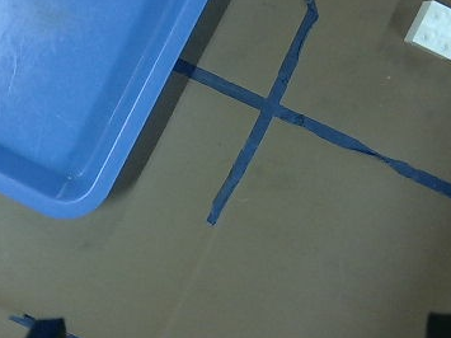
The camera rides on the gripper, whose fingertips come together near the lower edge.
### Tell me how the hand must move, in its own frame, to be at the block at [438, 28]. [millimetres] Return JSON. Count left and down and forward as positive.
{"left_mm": -157, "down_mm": -91, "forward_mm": 270}

